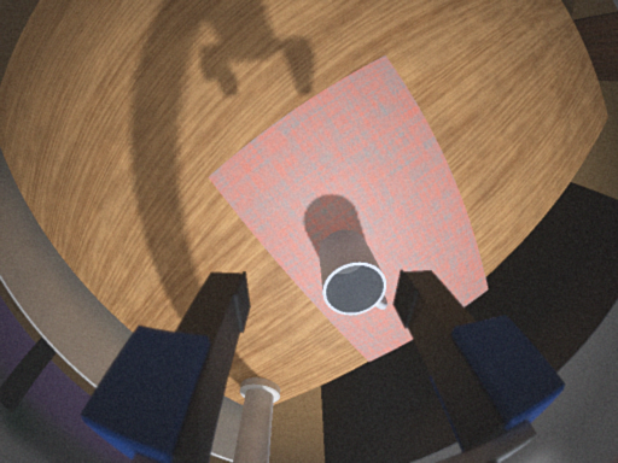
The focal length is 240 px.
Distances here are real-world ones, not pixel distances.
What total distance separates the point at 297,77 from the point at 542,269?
798 mm

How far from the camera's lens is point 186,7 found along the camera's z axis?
7.79 inches

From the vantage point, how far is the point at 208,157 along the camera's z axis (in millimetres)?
282

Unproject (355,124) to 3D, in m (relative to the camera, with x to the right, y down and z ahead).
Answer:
(0.056, -0.129, 0.269)

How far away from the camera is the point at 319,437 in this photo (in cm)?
188.2

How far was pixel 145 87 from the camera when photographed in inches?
9.41

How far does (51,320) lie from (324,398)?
87.5cm

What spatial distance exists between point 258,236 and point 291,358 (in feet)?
0.84

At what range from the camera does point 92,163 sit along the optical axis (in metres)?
0.27

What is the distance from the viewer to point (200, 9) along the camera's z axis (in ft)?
0.66

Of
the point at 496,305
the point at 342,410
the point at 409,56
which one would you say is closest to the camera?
the point at 409,56

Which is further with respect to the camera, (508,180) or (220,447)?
(220,447)

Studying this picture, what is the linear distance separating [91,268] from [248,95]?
446 mm

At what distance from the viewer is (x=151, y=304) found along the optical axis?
1.219 feet

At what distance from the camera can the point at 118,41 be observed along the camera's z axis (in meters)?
0.20

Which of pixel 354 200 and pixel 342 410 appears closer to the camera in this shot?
pixel 354 200

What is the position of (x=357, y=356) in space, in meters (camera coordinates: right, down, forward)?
(0.094, 0.240, 0.418)
